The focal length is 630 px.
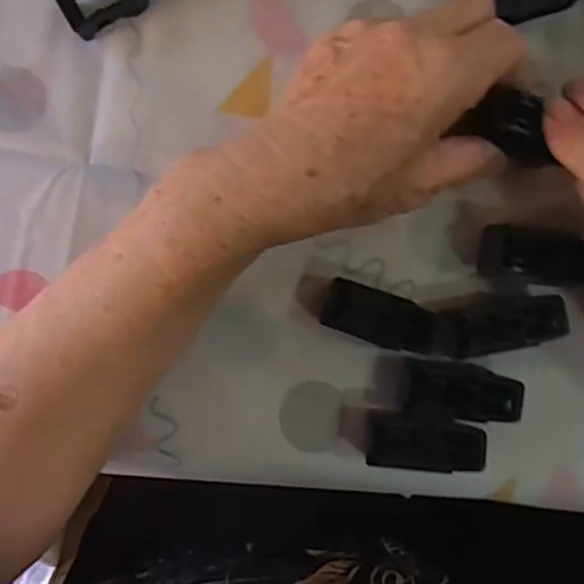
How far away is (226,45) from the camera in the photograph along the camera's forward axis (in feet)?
0.970

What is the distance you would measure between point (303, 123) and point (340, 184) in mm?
27

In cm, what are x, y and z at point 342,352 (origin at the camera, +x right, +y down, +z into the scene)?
(2.3, 2.8, 29.6)

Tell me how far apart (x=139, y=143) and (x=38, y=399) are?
0.128 meters

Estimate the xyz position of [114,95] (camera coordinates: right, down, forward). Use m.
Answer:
(-0.084, -0.093, 0.293)

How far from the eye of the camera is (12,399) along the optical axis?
229 mm

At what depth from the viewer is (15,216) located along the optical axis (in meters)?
0.290

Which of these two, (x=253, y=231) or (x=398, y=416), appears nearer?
(x=253, y=231)

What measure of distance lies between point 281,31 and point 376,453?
19.7cm

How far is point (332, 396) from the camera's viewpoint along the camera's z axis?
296 millimetres

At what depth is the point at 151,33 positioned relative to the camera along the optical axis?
0.964ft

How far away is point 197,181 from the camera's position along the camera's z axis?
9.21 inches

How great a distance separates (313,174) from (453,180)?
7.1 centimetres

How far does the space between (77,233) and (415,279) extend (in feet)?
0.522

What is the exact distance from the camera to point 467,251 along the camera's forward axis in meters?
0.296

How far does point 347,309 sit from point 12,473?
150 mm

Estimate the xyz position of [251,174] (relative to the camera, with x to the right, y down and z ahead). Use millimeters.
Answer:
(-15, -43, 230)

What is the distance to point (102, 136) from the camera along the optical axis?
0.960 ft

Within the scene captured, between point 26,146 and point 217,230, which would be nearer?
point 217,230

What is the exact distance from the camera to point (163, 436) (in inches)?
11.59

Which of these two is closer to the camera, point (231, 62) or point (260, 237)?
point (260, 237)
